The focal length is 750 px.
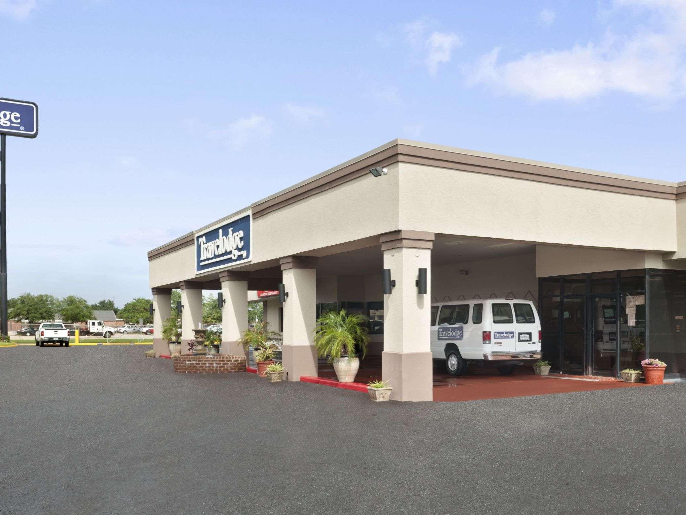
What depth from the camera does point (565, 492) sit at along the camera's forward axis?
817cm

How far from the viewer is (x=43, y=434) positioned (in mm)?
12911

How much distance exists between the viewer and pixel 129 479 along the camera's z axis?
30.7 feet

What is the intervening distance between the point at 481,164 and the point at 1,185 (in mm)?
38473

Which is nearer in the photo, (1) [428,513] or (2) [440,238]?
(1) [428,513]

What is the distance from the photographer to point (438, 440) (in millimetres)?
11139

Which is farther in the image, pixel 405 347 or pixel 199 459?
pixel 405 347

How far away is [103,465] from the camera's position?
1024cm

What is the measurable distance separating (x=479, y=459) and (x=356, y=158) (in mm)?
8656

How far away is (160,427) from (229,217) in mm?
13291

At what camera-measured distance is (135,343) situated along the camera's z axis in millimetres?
58258

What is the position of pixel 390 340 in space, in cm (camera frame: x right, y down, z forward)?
(99, 171, 1563)

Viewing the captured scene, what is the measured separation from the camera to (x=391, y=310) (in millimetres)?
15596

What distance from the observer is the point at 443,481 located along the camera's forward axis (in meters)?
8.78

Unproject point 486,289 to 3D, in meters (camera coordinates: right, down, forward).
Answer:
(4.82, 1.07, 25.20)

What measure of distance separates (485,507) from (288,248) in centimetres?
1350

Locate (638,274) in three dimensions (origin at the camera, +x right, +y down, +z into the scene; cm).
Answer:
(757, 45, 1898)

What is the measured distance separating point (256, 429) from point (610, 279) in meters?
11.3

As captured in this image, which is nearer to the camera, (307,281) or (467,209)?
(467,209)

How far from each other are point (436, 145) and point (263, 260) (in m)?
8.50

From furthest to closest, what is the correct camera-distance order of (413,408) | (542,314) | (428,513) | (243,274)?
1. (243,274)
2. (542,314)
3. (413,408)
4. (428,513)

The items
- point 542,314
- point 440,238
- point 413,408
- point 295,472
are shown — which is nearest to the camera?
point 295,472

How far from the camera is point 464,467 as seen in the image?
9417 millimetres
